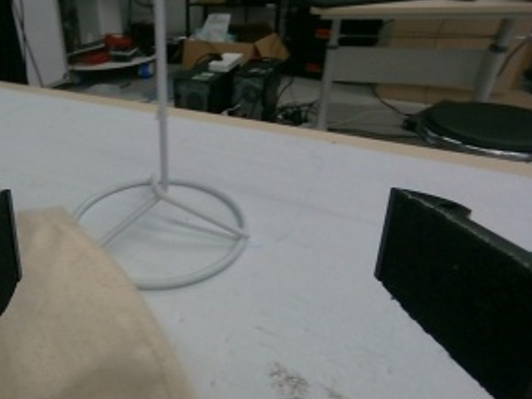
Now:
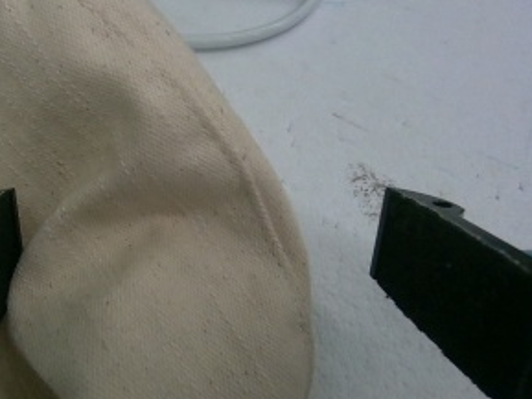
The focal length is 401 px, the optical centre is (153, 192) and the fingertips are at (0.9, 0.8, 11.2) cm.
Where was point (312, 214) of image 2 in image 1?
out of view
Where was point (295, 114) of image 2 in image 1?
[229, 330]
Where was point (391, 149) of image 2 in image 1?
[297, 349]
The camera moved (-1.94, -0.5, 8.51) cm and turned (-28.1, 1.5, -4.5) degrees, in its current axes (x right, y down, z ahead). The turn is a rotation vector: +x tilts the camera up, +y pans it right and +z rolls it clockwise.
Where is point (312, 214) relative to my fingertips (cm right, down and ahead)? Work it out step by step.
Match in image 1: out of view, so can't triangulate
Depth by eye ≈ 13.3 cm
Right of the camera = (x - centre x) * depth / focal length = (312 - 153) * 13.3 / 401 = 5.3 cm
Down from the camera = (y - centre y) * depth / focal length = (214 - 192) * 13.3 / 401 = 0.7 cm
From the fingertips = (right, down, depth) - fingertips = (5.3, 0.7, 13.3) - (0.9, 0.8, 11.2) = (4.4, -0.1, 2.1) cm
Between the fingers? no
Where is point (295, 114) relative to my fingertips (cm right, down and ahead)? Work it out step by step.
Match in image 1: (229, 330)
Lens distortion: small
Without the rotation = (229, 330) rotated by (28.1, -1.5, 4.5) degrees = (212, 133)
Shift in x = 212 - 295 = -83 px
Pixels from centre = 212 - 153 = 59 px
Depth = (focal length * move right - pixels from centre * move ahead) / shift = (401 * (-1.94) - 59 * 8.51) / (-83) = (-777.94 - 502.09) / (-83) = -1280.03 / (-83) = 15.4 cm
Right of the camera = (x - centre x) * depth / focal length = (295 - 153) * 15.4 / 401 = 5.5 cm
Down from the camera = (y - centre y) * depth / focal length = (114 - 192) * 15.4 / 401 = -3.0 cm
From the fingertips = (right, down, depth) - fingertips = (5.5, -3.0, 15.4) - (0.9, 0.8, 11.2) = (4.6, -3.8, 4.2) cm
Between the fingers? no
